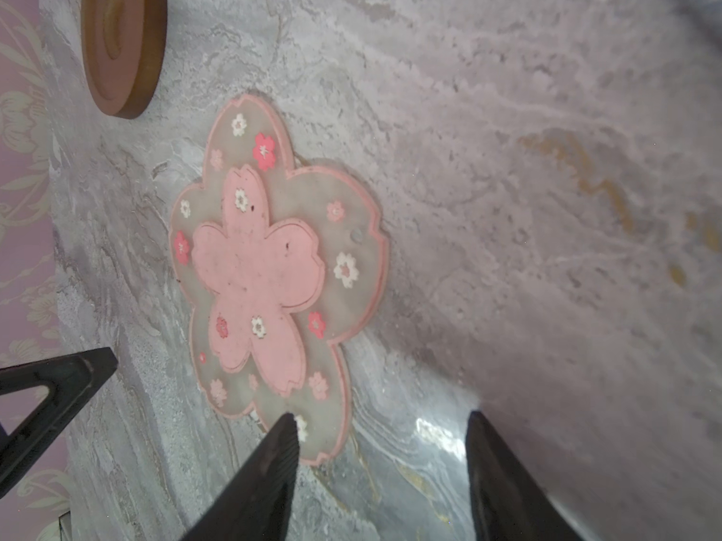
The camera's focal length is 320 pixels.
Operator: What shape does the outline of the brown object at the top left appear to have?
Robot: Rounded, like a disc
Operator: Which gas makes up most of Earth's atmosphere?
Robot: Nitrogen
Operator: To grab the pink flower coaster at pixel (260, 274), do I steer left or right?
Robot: Left!
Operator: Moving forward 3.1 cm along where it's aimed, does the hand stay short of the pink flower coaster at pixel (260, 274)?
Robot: yep
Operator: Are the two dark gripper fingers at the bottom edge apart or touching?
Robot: Apart
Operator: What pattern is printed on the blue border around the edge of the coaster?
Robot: The border around the coaster's edge is pink, not blue, and it is plain.
